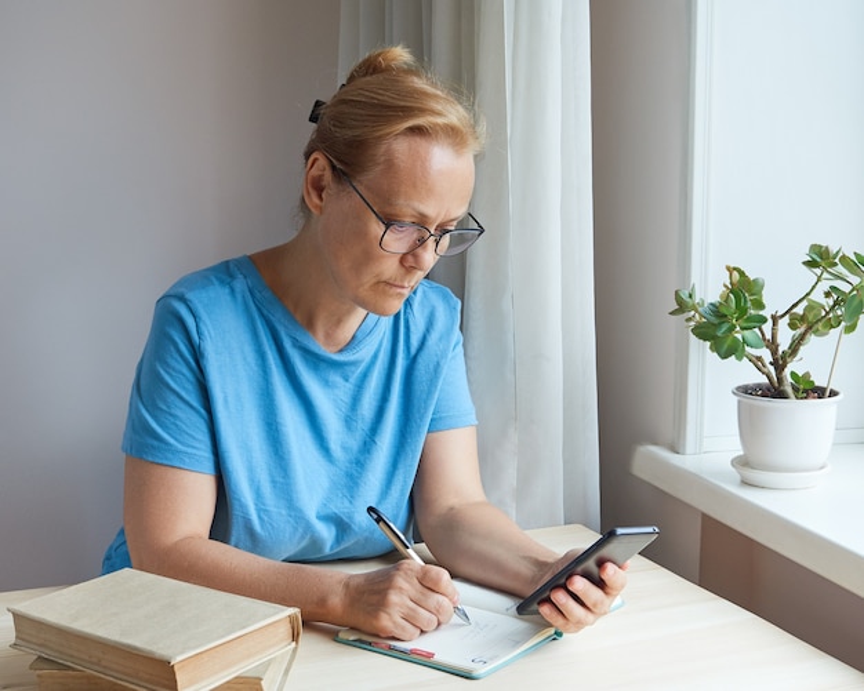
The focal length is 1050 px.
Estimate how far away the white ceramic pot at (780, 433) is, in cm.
140.0
